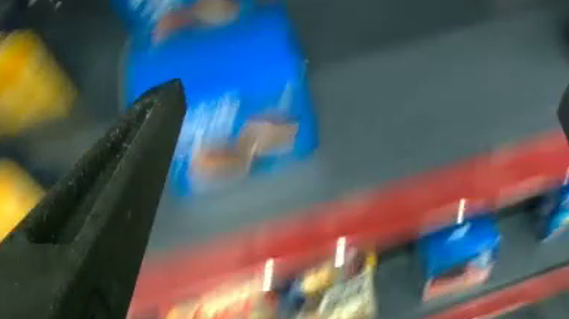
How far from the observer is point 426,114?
1.151 ft

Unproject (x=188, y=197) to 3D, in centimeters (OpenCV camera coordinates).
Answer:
(-6.6, 2.6, 34.2)

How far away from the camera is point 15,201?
0.30 meters

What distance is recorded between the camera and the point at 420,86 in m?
0.36

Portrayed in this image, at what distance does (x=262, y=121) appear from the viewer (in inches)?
11.05

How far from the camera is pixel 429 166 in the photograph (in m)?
0.33

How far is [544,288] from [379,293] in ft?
0.80

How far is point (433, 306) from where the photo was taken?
0.64m

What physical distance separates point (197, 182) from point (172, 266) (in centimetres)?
5.9

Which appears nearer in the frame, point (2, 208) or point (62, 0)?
point (2, 208)

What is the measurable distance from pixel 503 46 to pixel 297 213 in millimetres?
218

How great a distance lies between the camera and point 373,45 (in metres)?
0.40

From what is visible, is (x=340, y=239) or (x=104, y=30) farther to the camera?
(x=104, y=30)

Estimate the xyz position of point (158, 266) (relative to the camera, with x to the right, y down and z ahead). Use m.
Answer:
(-0.080, 0.068, 0.323)

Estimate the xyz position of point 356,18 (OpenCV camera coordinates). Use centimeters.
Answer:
(6.2, -12.3, 41.3)

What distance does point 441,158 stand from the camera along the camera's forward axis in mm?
329

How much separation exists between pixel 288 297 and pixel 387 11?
0.33 metres

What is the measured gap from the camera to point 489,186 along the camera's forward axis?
13.03 inches

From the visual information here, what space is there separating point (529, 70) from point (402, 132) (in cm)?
11.8

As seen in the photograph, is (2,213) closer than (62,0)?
Yes

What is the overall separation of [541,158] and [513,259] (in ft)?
1.26
